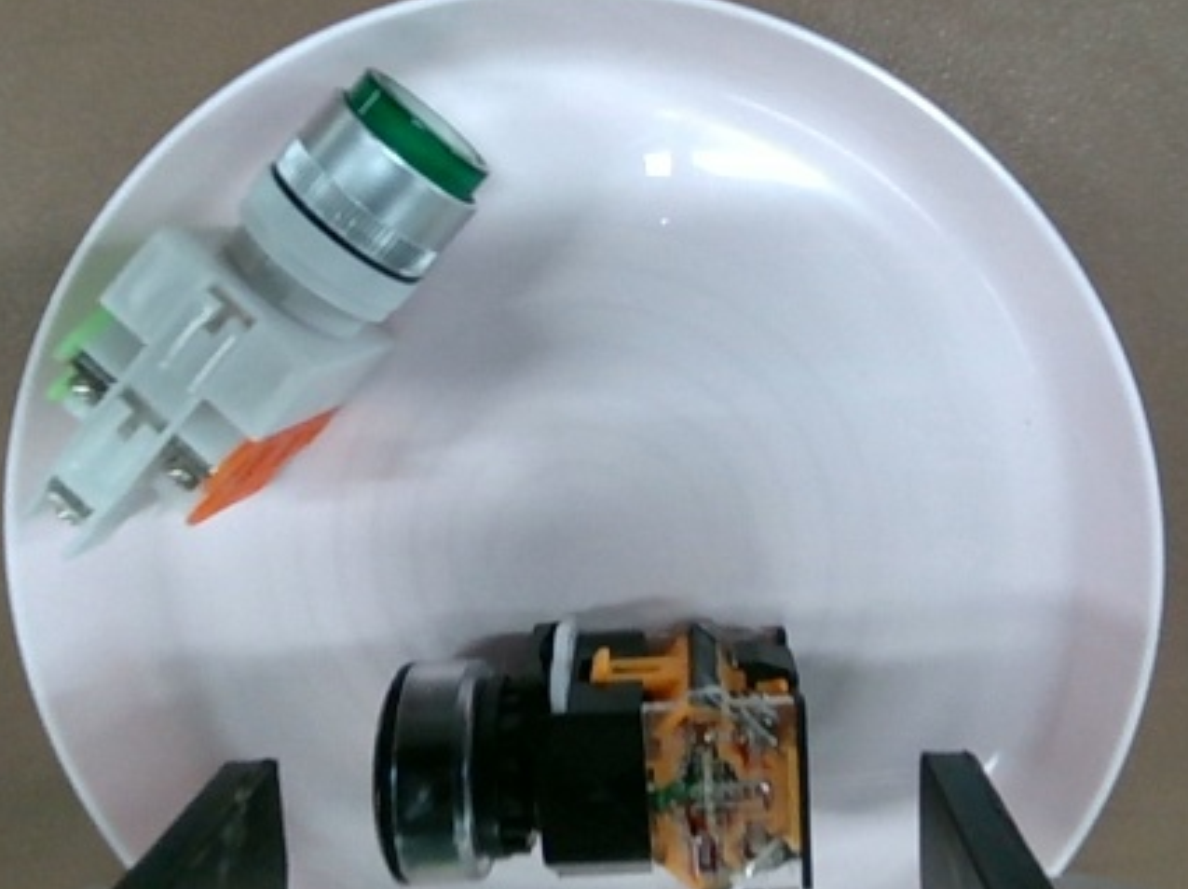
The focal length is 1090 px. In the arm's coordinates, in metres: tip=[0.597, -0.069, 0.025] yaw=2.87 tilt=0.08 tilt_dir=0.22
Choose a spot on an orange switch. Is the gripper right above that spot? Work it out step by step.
Orange switch: at (596, 784)
Spot straight below the gripper: (602, 766)
Offset right in the picture ≈ -0.001 m
Offset up in the picture ≈ -0.002 m
Picture right, in the arm's axes = (cos(yaw), sin(yaw)) = (cos(2.87), sin(2.87)) = (-0.963, 0.268)
Picture up, in the arm's axes = (-sin(yaw), cos(yaw)) = (-0.268, -0.963)
Move = offset right × picture right + offset up × picture up = -0.001 × (-0.963, 0.268) + (-0.002) × (-0.268, -0.963) = (0.001, 0.002) m
Target = tip + move = (0.597, -0.069) + (0.001, 0.002) = (0.598, -0.067) m
Length of the move = √(0.001² + 0.002²) = 0.002 m
Lined up (within 0.02 m)? 0.002 < 0.02, so yes
